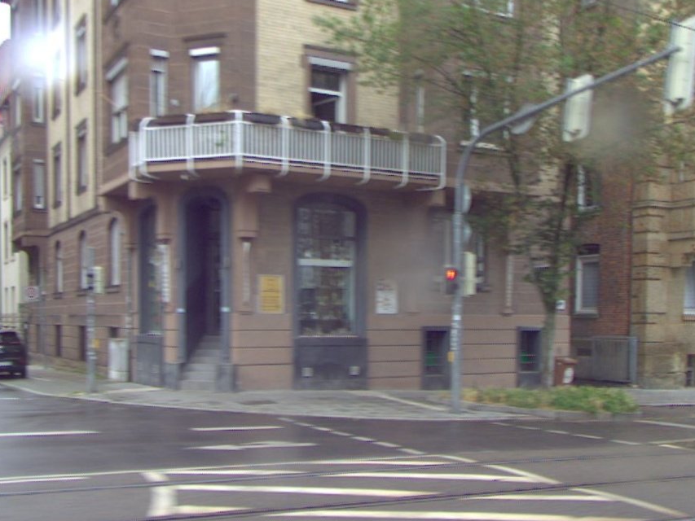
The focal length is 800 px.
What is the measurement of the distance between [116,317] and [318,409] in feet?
31.3

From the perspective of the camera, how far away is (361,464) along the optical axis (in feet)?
28.4

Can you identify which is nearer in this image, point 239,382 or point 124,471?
point 124,471

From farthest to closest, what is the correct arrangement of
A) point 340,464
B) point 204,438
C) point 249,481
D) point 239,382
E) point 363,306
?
point 363,306
point 239,382
point 204,438
point 340,464
point 249,481

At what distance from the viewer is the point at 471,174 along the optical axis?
18.3m

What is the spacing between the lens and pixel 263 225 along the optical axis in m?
18.9

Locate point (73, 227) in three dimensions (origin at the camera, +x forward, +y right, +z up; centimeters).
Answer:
(2685, -938, 110)

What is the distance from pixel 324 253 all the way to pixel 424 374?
416cm

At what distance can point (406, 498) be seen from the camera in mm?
7184

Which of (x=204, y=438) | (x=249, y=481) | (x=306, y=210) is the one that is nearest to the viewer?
(x=249, y=481)

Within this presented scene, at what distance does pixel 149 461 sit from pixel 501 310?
50.6ft

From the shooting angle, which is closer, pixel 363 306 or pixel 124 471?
pixel 124 471

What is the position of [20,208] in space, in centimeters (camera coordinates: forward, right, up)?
(3069, -1282, 198)

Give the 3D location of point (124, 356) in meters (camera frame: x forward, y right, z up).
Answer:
(21.53, -6.18, -2.53)

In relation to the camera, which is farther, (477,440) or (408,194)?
(408,194)

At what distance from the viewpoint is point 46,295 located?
101 feet

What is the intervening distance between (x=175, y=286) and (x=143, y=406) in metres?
4.66

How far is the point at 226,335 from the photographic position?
18.3m

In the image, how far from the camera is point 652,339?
25845 millimetres

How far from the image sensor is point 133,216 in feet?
69.4

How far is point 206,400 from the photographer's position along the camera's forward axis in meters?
15.7

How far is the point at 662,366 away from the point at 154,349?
635 inches

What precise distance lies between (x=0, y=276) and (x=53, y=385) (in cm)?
2631
